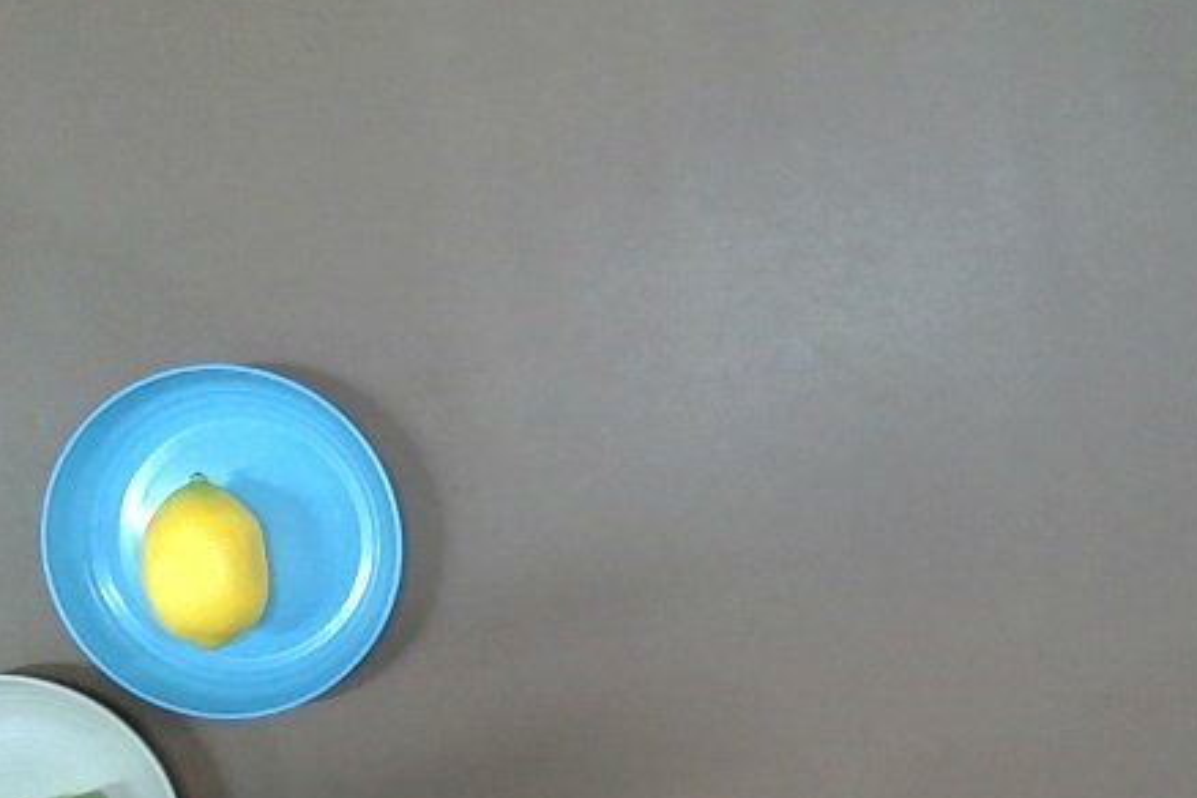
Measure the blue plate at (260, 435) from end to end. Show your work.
Actual size ≈ 19.4 cm
Edge pixels: (42, 541), (400, 541)
Size in pixels = 400 − 42 = 358 px
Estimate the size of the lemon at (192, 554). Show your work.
Actual size ≈ 7.4 cm
Edge pixels: (154, 516), (256, 618)
Size in pixels = √((256 − 154)² + (618 − 516)²) = 144 px
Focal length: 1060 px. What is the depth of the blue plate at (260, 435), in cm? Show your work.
Depth = focal length × actual size ÷ size in pixels = 1060 × 19.4 ÷ 358 = 57.4 cm
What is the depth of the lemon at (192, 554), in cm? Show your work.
Depth = focal length × actual size ÷ size in pixels = 1060 × 7.4 ÷ 144 = 54.5 cm
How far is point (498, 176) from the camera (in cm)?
59.2
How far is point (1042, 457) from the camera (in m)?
0.619
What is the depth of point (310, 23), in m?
0.580
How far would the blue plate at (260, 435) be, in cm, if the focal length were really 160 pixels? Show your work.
Depth = focal length × actual size ÷ size in pixels = 160 × 19.4 ÷ 358 = 8.7 cm
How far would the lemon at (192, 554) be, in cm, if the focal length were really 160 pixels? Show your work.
Depth = focal length × actual size ÷ size in pixels = 160 × 7.4 ÷ 144 = 8.2 cm
